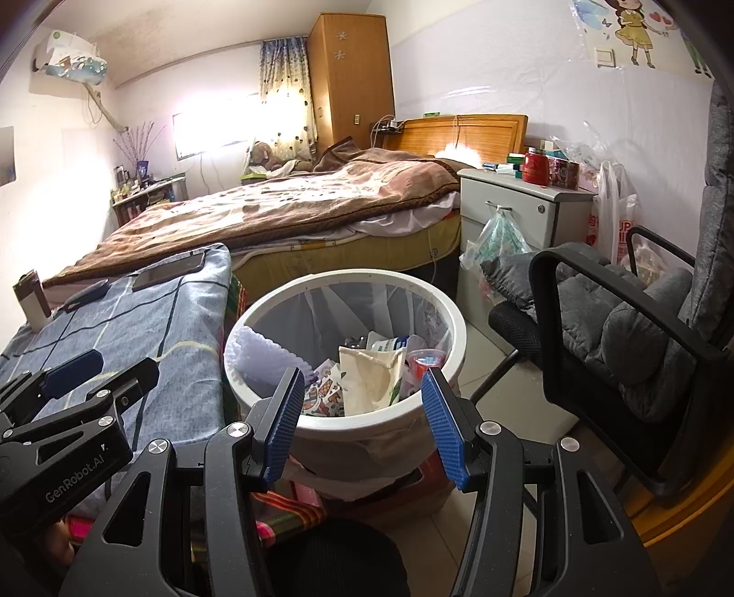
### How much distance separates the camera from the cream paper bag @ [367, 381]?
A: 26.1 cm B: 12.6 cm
A

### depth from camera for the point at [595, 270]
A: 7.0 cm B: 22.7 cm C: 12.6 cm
B

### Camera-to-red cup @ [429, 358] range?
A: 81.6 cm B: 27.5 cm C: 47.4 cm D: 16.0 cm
B

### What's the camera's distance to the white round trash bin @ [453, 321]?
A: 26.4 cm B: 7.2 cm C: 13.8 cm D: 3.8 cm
A

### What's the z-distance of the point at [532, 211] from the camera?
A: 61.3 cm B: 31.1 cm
A

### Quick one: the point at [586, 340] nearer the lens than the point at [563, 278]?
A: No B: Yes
B

